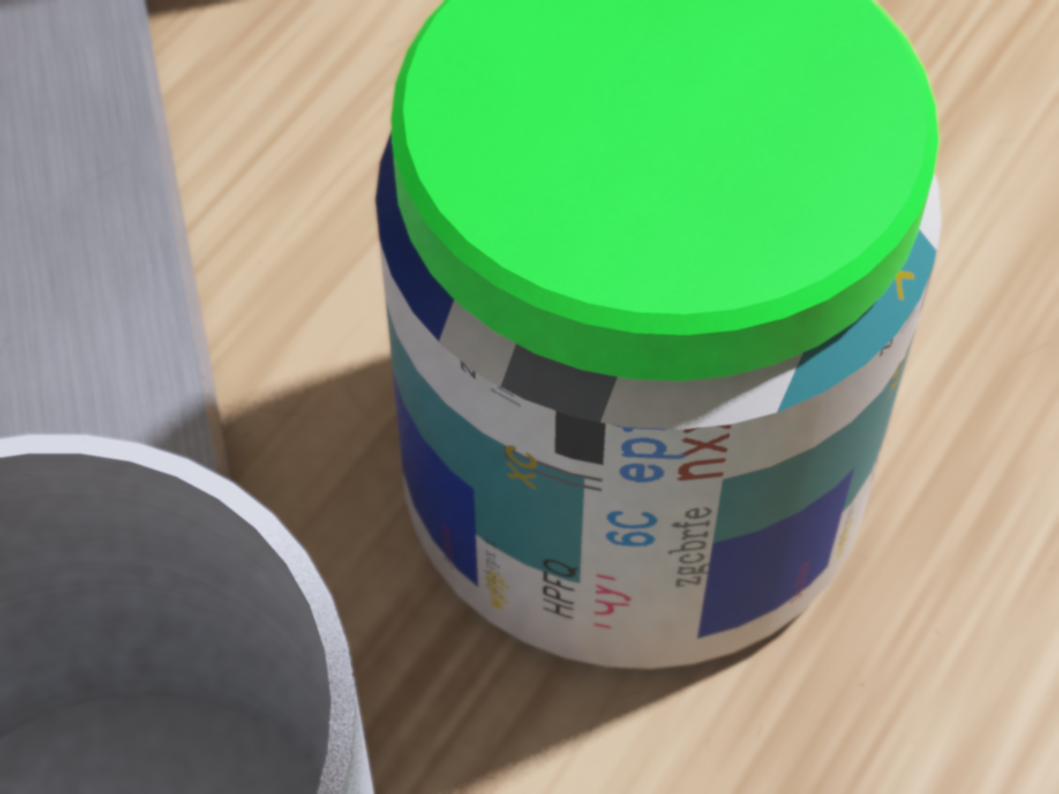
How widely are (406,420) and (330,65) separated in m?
0.130

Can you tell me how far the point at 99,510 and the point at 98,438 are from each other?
0.053 feet

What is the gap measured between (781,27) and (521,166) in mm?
47

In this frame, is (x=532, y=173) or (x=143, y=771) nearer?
(x=532, y=173)

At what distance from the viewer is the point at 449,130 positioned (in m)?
0.276

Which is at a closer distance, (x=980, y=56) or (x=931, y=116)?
(x=931, y=116)

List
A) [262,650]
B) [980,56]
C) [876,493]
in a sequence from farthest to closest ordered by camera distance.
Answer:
[980,56]
[876,493]
[262,650]

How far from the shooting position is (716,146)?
0.274 meters

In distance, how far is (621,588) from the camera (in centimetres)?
31.2

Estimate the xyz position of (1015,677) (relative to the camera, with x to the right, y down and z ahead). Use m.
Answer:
(0.085, 0.049, 0.342)

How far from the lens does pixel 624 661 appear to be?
334mm

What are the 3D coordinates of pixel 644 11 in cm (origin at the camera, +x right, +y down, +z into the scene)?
(1.7, -5.7, 28.9)

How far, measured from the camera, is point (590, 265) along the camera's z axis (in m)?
0.263

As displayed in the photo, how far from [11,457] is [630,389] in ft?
0.284

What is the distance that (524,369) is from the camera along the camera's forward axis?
10.79 inches

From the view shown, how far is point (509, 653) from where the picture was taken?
1.129 ft

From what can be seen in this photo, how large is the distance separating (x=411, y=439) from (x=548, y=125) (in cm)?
6.7

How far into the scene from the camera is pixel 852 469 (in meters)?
0.309

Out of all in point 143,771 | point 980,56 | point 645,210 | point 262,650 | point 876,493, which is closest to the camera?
point 645,210

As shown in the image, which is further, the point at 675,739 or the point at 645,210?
the point at 675,739

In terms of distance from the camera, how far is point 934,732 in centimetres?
33.6

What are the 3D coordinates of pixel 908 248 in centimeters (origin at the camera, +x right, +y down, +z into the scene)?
(5.4, -2.1, 27.6)
